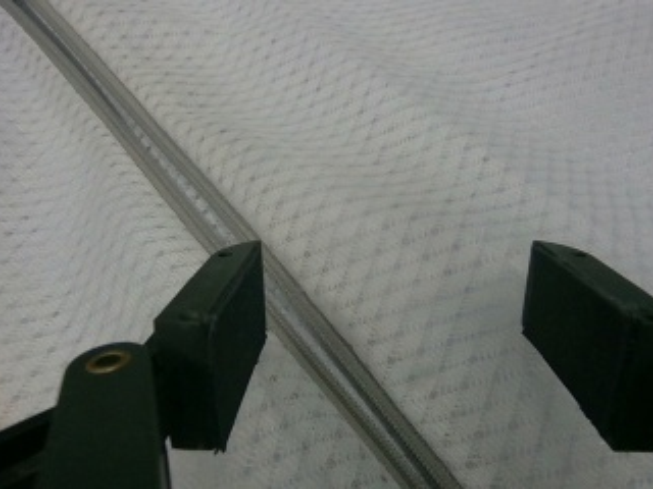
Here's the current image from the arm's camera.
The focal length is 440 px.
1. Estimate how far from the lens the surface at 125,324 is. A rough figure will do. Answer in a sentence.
Along the camera's viewing axis, the surface at 125,324 is 13 cm out.
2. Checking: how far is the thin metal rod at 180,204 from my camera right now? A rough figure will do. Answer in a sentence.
The distance from the camera to the thin metal rod at 180,204 is 16 cm.
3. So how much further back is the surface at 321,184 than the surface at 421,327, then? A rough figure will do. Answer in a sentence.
Along the viewing axis, the surface at 321,184 lies beyond the surface at 421,327 by 3 cm.
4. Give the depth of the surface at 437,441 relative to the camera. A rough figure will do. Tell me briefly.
The depth of the surface at 437,441 is 11 cm.
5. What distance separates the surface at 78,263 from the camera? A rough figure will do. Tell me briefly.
The depth of the surface at 78,263 is 15 cm.
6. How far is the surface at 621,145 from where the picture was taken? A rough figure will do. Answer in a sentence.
The estimated depth of the surface at 621,145 from the camera is 14 cm.
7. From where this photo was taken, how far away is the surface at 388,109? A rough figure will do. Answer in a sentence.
The surface at 388,109 appears at a camera distance of 17 cm.
